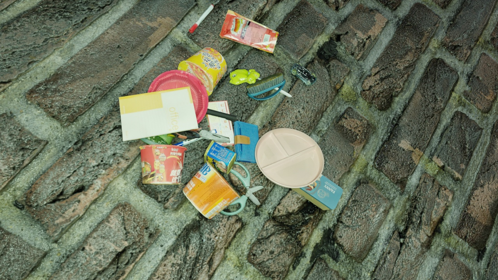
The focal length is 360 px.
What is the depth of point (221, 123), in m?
1.168
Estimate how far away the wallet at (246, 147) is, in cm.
117.2
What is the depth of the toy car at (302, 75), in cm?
133.3
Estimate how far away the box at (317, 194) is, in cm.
119.7
